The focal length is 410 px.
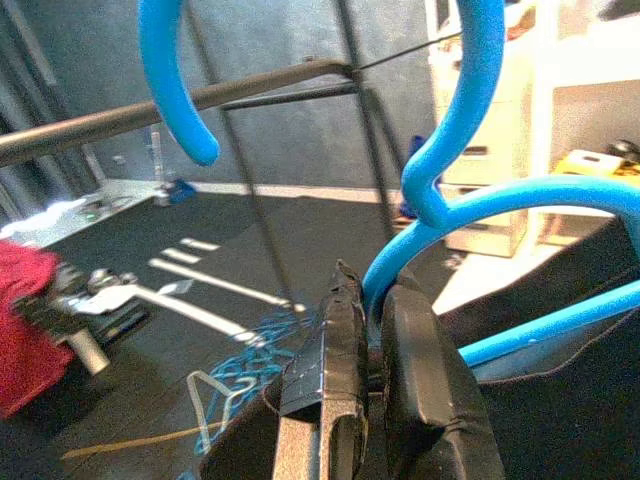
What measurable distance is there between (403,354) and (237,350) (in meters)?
1.24

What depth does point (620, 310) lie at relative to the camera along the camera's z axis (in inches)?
3.90

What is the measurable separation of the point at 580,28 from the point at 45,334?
1713 mm

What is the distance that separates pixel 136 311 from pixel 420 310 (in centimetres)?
157.9

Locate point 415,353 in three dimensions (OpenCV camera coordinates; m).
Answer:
(0.015, 0.019, 0.068)

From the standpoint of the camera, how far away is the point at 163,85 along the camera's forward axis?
7.4 centimetres

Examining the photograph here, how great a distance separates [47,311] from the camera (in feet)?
3.17

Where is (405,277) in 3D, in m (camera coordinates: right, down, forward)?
(0.018, 0.009, 0.090)

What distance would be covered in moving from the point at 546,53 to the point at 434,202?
1.37 meters

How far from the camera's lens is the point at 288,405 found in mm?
63

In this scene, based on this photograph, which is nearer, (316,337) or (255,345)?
(316,337)

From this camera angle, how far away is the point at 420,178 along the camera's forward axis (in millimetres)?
75

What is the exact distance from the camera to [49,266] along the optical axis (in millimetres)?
1132

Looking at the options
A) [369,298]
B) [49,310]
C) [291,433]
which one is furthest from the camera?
[49,310]

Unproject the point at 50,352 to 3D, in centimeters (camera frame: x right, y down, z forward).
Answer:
(-69.8, 28.8, 102.2)

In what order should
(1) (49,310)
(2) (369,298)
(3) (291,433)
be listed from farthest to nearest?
(1) (49,310) > (2) (369,298) > (3) (291,433)

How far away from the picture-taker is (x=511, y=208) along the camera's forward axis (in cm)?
8.1

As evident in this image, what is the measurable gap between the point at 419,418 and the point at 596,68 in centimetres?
134.8

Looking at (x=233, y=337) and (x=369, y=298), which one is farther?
(x=233, y=337)

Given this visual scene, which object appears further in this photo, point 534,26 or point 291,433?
point 534,26

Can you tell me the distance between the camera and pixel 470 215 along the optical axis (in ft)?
0.27

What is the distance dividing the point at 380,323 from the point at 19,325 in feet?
3.91

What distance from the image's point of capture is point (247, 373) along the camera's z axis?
1141 mm
